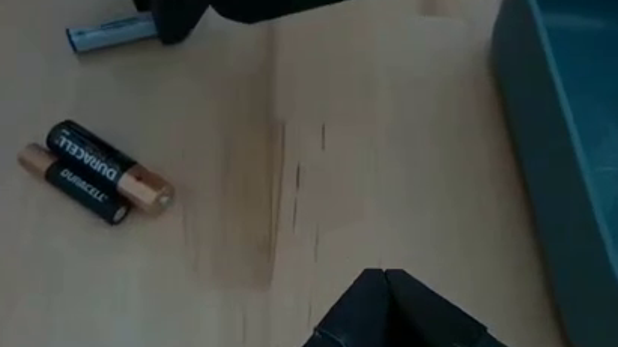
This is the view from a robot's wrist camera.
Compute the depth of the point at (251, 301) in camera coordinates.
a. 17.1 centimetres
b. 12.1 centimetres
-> a
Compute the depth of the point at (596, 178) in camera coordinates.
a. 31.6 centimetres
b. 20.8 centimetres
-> b
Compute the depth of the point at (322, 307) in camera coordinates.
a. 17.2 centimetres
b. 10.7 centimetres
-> a
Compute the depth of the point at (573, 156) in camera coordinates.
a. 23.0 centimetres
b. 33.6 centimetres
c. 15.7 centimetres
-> c
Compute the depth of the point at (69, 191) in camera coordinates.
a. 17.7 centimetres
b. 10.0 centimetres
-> a
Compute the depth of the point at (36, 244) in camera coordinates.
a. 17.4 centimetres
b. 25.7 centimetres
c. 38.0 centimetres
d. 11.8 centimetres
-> a
